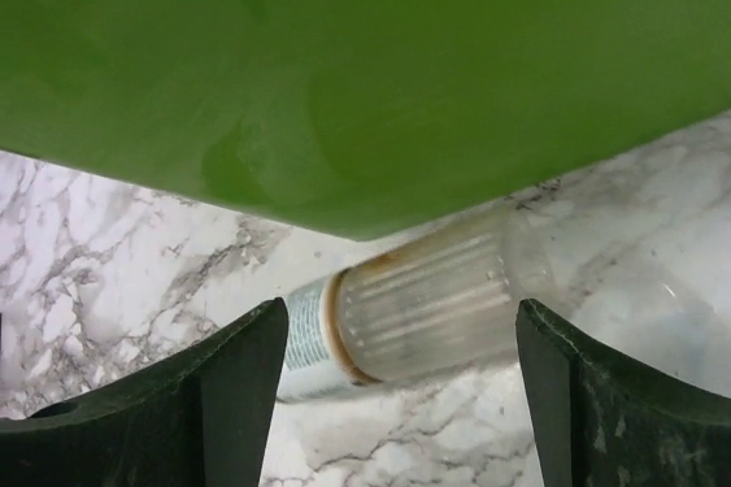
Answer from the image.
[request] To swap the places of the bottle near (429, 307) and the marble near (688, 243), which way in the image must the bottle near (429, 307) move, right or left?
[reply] right
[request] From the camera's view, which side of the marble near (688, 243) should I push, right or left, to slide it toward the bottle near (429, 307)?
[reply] right
